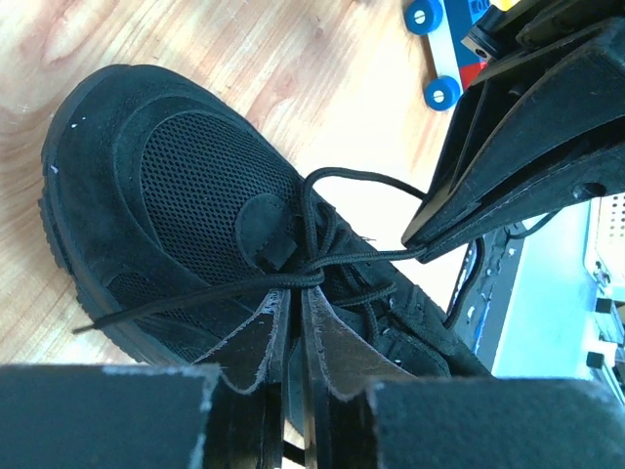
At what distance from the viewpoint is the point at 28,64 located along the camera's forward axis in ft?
0.53

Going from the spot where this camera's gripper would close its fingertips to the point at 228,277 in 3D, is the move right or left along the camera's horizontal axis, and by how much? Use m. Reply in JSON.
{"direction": "left", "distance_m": 0.024}

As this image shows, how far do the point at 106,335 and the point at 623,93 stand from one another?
0.20 metres

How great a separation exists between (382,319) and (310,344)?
8.9 cm

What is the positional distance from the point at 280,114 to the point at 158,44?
0.261 feet

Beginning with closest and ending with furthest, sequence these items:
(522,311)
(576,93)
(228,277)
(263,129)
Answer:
(576,93)
(228,277)
(263,129)
(522,311)

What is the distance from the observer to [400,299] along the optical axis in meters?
0.18

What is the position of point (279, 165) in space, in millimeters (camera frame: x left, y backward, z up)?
(13, -167, 27)

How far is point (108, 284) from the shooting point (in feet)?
0.48

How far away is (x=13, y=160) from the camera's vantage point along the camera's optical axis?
159 mm

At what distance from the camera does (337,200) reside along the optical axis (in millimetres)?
290

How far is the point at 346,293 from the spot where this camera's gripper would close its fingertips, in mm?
29

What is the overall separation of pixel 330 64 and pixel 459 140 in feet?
0.41

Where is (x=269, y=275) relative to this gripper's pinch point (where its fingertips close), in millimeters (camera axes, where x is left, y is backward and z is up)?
(10, -5, 4)

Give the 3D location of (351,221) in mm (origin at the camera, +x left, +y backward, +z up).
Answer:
(-27, -300, 9)

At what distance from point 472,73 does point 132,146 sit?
0.30 meters

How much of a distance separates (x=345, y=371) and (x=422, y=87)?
0.34 m

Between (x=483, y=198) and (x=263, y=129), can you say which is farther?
(x=263, y=129)

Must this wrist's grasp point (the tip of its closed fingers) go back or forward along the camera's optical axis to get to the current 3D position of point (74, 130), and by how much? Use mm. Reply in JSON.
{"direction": "back", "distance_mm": 20}

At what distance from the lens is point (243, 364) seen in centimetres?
7.7

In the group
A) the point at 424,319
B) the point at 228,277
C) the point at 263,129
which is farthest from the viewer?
the point at 263,129

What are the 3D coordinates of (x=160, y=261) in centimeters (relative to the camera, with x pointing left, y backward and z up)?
(5.2, -14.2, -0.9)

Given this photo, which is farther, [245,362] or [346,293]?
[346,293]

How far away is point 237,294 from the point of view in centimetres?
14.4

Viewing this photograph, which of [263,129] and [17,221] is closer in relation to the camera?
[17,221]

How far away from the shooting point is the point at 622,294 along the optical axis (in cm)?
87.1

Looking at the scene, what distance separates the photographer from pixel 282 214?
0.536 ft
